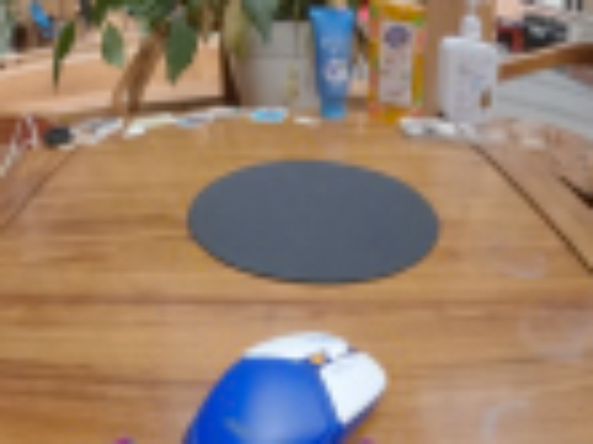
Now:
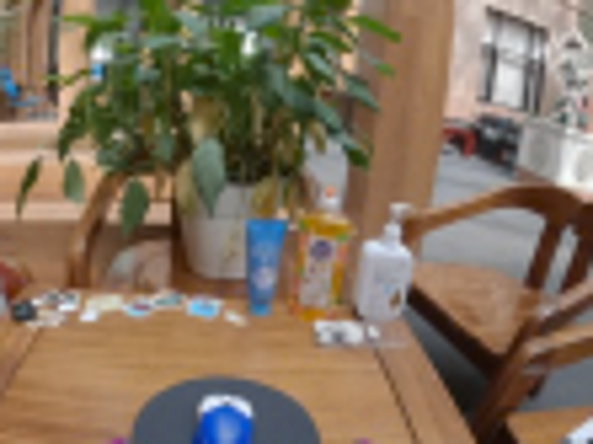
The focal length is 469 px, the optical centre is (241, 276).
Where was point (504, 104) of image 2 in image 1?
[548, 5]
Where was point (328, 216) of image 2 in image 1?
[401, 2]
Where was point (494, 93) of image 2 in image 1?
out of view
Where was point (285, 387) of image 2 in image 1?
[378, 167]
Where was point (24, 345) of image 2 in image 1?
[56, 161]
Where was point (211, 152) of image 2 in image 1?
out of view
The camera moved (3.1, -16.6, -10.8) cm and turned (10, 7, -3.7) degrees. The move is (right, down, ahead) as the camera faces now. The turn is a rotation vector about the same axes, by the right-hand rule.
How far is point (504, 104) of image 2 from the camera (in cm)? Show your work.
In image 1: (548, 5)
Lens distortion: too large to triangulate
Estimated depth ≈ 664.8 cm
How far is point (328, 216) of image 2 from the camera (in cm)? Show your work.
In image 1: (401, 2)
Lens distortion: too large to triangulate
Estimated depth ≈ 70.9 cm
